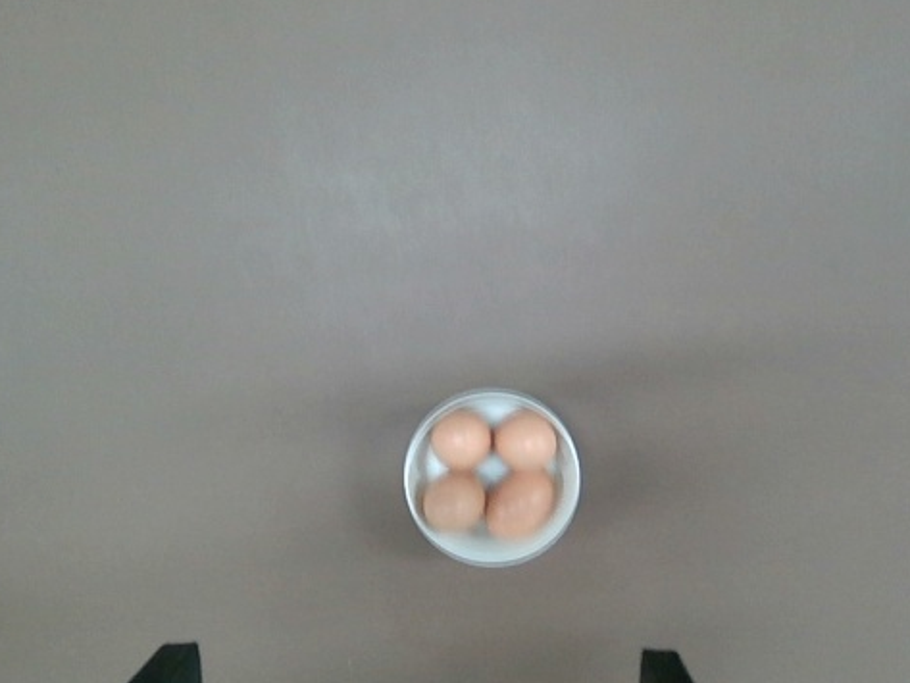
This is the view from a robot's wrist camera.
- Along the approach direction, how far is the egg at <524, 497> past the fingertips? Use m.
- 0.336 meters.
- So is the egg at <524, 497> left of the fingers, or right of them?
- Right.
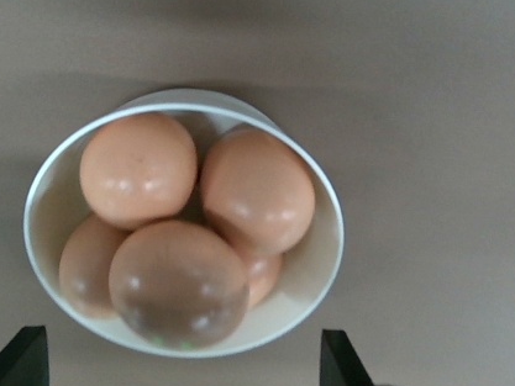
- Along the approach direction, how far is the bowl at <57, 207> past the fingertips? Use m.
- 0.033 meters.
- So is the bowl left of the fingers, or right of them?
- Left.
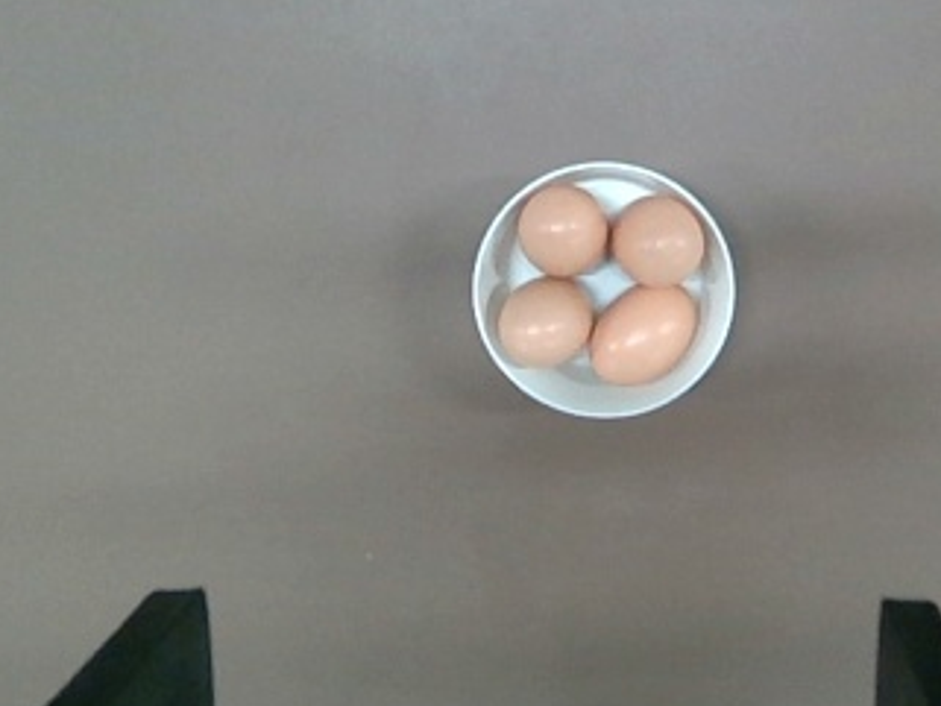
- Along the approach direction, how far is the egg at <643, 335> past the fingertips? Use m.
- 0.350 meters.
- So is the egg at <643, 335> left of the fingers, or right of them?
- Right.
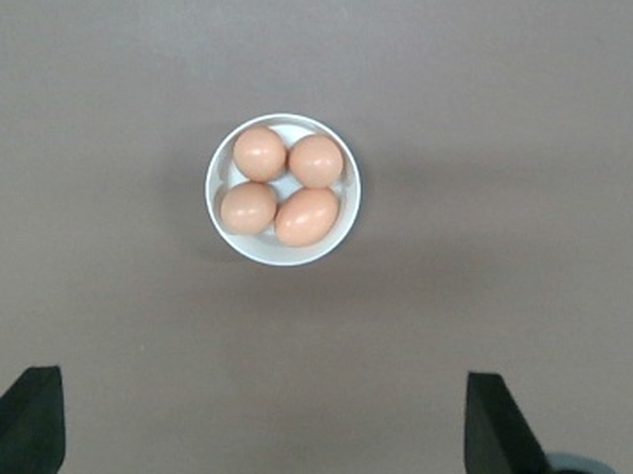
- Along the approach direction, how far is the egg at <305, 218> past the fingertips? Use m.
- 0.360 meters.
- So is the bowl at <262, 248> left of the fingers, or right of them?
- Left.
